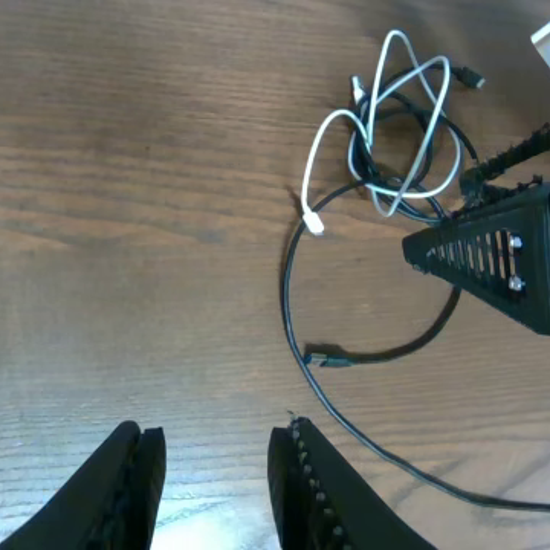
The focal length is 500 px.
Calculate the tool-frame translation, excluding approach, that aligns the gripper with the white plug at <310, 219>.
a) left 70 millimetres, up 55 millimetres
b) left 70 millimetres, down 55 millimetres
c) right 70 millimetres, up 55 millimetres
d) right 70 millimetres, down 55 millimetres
d)
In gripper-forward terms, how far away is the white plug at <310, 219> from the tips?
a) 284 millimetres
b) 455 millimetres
a)
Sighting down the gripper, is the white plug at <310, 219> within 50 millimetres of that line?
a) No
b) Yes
a)
